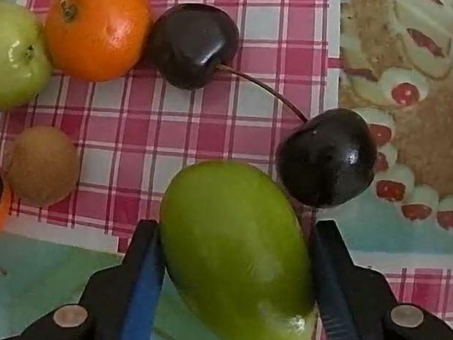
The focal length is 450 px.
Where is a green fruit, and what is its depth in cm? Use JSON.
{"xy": [232, 237], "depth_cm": 10.0}
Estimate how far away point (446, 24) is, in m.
0.131
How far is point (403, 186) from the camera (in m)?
0.124
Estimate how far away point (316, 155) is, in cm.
10.9
